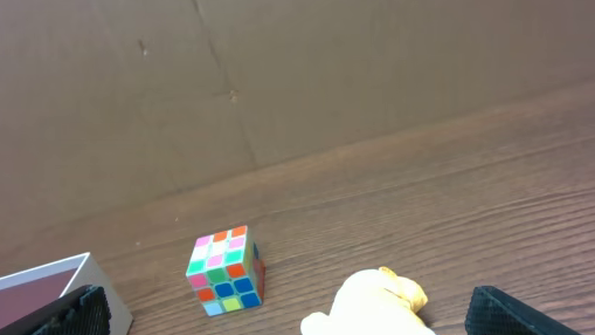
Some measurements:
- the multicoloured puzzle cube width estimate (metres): 0.08
